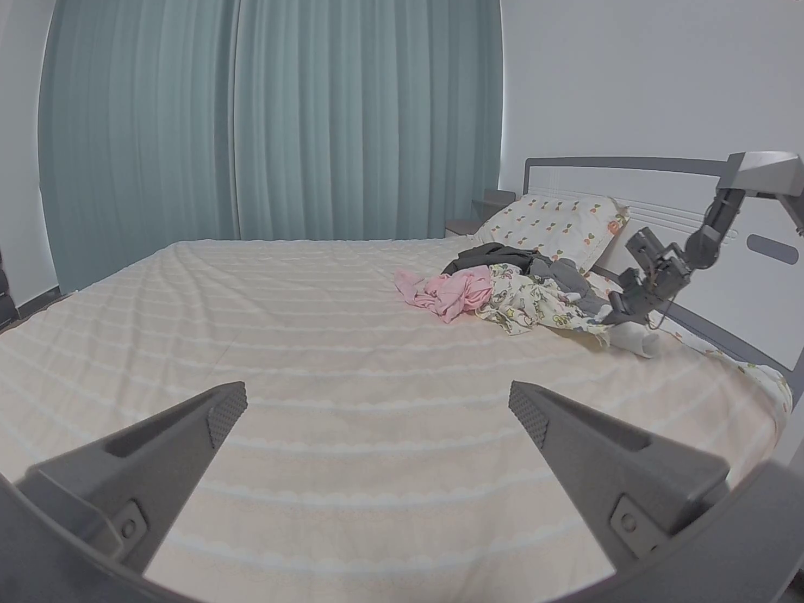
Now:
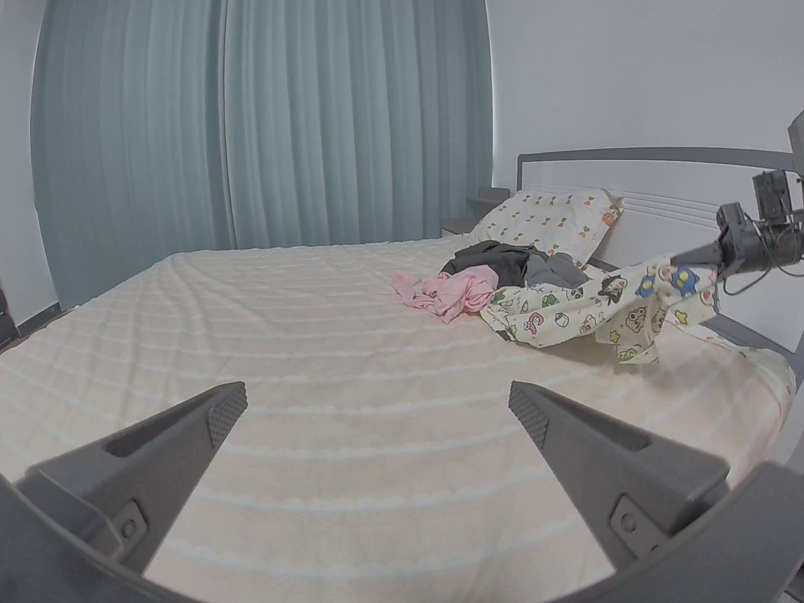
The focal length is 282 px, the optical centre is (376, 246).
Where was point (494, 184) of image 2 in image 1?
[500, 186]
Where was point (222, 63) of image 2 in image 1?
[233, 54]
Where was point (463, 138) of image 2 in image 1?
[471, 139]
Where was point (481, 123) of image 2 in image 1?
[490, 125]
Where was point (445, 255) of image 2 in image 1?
[448, 256]
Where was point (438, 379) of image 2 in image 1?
[437, 379]
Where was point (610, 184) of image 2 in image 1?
[617, 192]
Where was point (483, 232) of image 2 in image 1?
[487, 235]
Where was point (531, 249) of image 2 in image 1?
[535, 253]
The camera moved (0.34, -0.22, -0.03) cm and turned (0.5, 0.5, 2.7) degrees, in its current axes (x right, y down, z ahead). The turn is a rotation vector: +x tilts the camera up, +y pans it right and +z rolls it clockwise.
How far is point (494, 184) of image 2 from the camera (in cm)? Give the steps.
In image 1: (500, 186)
Lens distortion: too large to triangulate
Depth by eye ~ 180.2 cm
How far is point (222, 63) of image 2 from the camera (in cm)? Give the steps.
In image 1: (233, 54)
Lens distortion: too large to triangulate
Depth by eye ~ 133.0 cm
